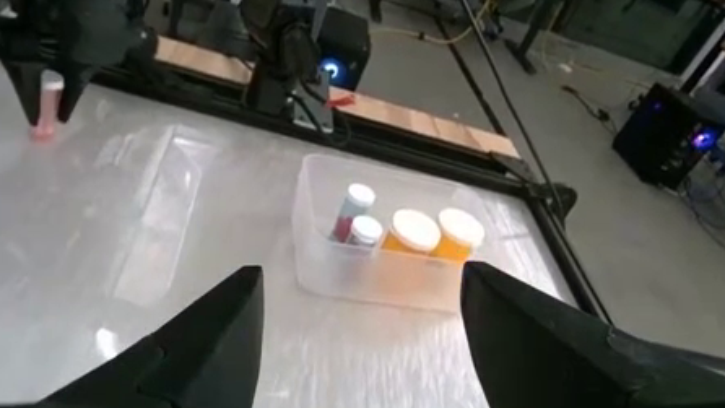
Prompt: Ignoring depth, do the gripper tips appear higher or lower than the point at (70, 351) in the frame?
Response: The gripper tips are higher in the frame.

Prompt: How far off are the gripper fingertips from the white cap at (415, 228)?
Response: Measured at the fingertips, my distance to the white cap at (415, 228) is 35 centimetres.

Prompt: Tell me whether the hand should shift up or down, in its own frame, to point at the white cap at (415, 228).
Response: To aim directly at the white cap at (415, 228), the end effector must shift, in its own frame, down.

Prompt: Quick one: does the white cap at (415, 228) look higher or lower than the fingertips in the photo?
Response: In the photo, the white cap at (415, 228) appears higher than the fingertips.

